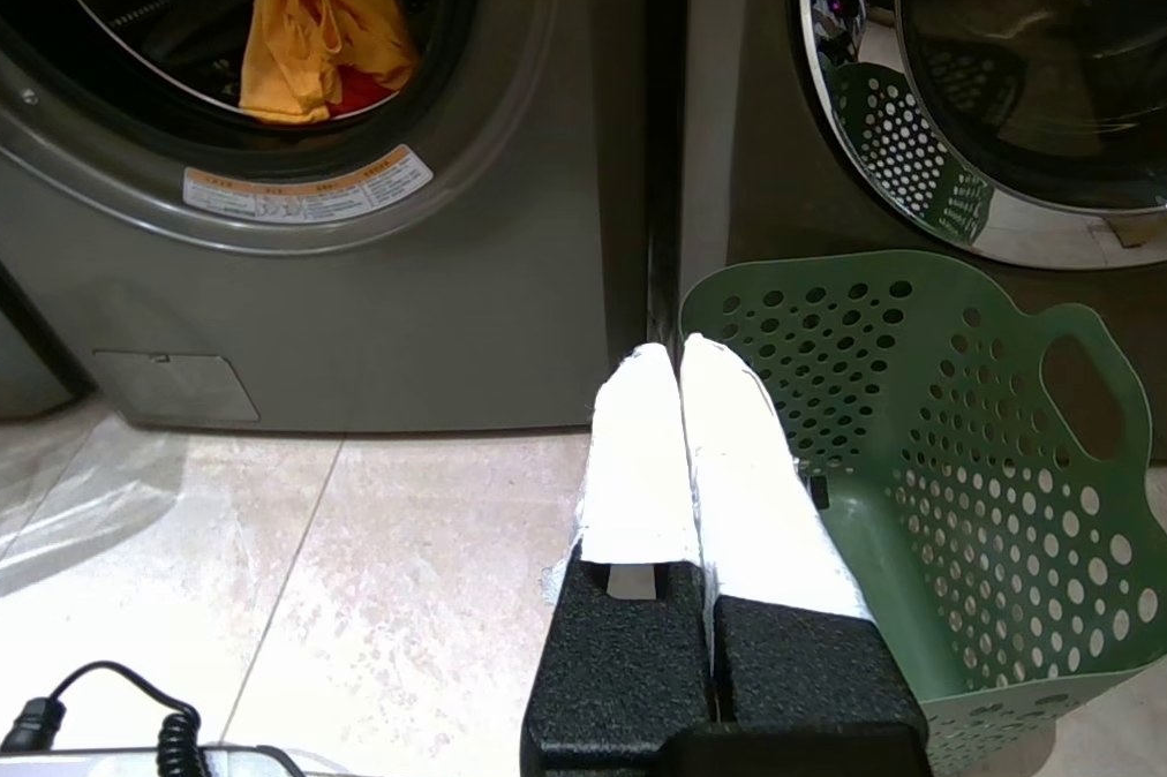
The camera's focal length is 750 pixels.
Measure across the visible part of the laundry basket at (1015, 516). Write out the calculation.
Real size ≈ 38.5 cm
Edges: (849, 255), (1119, 679)
Apparent size = sqrt((1119 - 849)^2 + (679 - 255)^2) = 503 px
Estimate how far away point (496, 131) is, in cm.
64.5
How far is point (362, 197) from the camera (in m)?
0.69
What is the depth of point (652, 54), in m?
0.63
